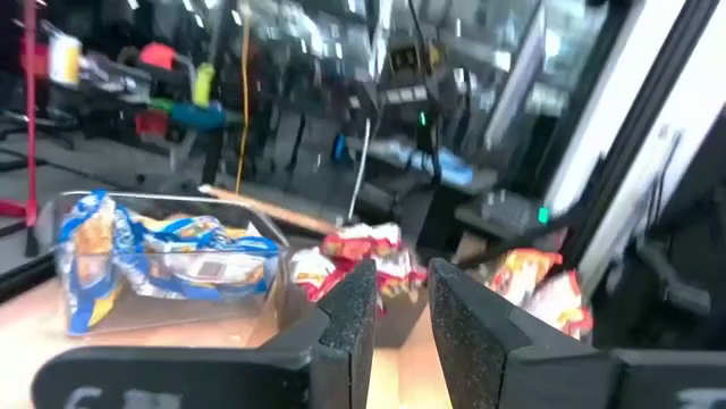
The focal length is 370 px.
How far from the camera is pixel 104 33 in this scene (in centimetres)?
304.3

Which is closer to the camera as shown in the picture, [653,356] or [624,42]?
[653,356]

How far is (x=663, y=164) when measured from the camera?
2.836 meters

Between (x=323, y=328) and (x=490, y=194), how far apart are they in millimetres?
1309

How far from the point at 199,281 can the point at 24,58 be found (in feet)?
6.777

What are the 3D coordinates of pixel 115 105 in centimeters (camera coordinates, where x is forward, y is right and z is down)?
(176.9, -122.3, -50.2)

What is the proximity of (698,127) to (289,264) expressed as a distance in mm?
3304

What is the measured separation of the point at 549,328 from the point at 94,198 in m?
0.512

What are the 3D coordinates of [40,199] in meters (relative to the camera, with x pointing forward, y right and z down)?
(2.096, -1.883, -0.051)

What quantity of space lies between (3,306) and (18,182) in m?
2.517

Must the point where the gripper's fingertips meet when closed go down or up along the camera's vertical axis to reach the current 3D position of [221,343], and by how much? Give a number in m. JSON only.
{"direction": "down", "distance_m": 0.136}

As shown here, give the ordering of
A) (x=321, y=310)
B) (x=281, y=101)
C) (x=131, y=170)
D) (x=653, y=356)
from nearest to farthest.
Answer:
(x=653, y=356), (x=321, y=310), (x=131, y=170), (x=281, y=101)

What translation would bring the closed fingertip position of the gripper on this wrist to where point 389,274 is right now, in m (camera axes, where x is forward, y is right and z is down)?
(0.364, 0.020, 0.066)

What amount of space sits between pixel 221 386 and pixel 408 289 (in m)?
0.472

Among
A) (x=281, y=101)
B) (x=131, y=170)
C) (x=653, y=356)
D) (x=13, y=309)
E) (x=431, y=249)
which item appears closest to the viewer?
(x=653, y=356)

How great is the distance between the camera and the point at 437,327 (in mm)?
94

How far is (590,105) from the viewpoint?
315.7cm

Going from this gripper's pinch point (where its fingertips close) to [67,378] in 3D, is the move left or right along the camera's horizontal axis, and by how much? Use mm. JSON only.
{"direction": "left", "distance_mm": 40}

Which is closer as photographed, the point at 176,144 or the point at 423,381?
the point at 423,381

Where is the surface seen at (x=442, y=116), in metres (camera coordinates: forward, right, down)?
(0.526, 0.110, -0.131)

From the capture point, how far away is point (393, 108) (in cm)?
55.2

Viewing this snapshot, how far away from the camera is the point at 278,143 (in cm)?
372.7

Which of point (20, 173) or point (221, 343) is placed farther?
point (20, 173)

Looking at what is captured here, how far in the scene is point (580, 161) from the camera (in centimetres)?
312.5

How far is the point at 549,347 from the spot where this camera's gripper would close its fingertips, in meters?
0.055

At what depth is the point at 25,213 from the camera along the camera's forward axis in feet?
6.127

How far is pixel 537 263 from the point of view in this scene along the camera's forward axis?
0.502 meters
